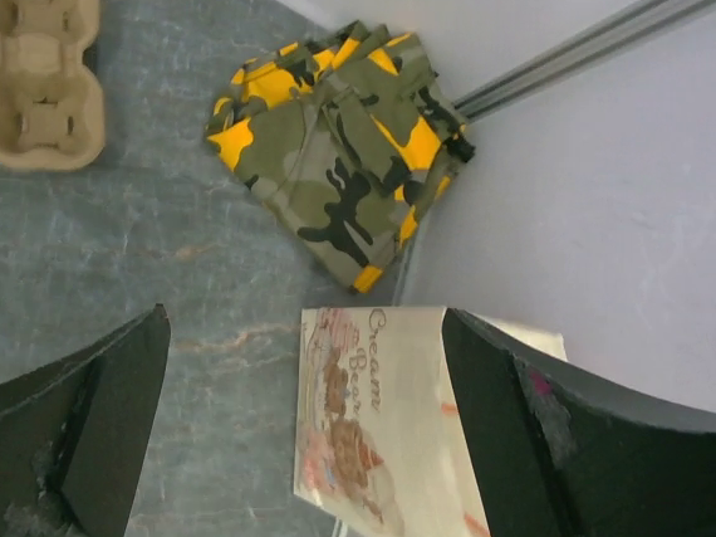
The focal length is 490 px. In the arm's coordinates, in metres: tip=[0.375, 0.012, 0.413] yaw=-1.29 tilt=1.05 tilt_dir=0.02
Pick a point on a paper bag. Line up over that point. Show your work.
Paper bag: pixel (382, 459)
Spot straight below the gripper: (151, 321)
Error right in the picture: about 0.158 m
Error up in the picture: about -0.110 m
Picture right, in the arm's axes = (cos(yaw), sin(yaw)) = (cos(-1.29), sin(-1.29)) = (0.277, -0.961)
Picture up, in the arm's axes = (-sin(yaw), cos(yaw)) = (0.961, 0.277)
Move = error right * picture right + error up * picture up = 0.158 * (0.277, -0.961) + (-0.110) * (0.961, 0.277) = (-0.062, -0.182) m
Target = tip + move = (0.375, 0.012) + (-0.062, -0.182) = (0.313, -0.170) m
Distance to move = sqrt((-0.062)^2 + (-0.182)^2) = 0.192 m
Lined up already (within 0.02 m)? 0.192 >= 0.02, so no
